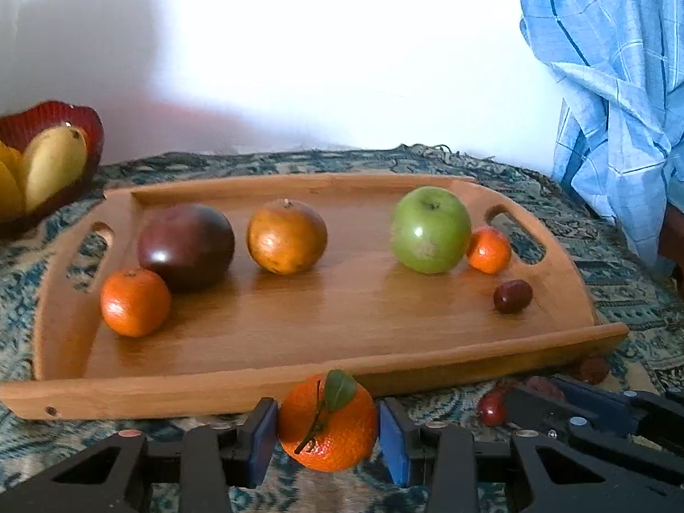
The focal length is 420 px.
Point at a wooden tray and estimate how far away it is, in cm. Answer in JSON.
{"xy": [241, 341], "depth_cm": 23.4}
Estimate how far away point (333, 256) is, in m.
0.306
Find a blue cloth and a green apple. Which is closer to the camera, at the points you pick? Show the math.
Blue cloth: at (659, 110), depth ~ 50.6 cm
Green apple: at (430, 223), depth ~ 26.4 cm
Comparison: 26.4 < 50.6
Closer: green apple
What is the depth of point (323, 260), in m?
0.302
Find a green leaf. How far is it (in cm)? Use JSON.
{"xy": [340, 386], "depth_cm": 13.9}
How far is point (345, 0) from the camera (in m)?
0.510
